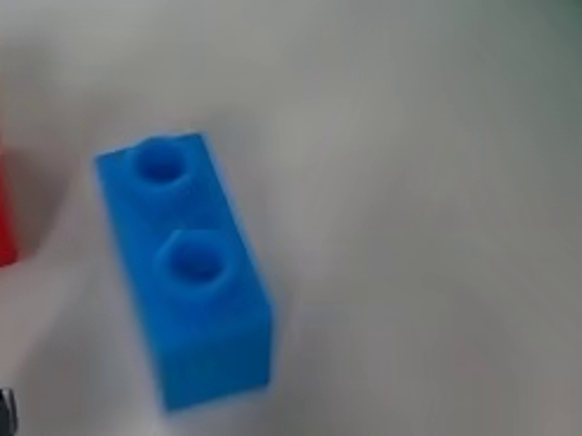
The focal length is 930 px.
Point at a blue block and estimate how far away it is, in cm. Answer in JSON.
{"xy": [200, 301], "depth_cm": 11.2}
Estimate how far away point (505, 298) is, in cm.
13.9
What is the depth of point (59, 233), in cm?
14.1
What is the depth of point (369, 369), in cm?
13.2
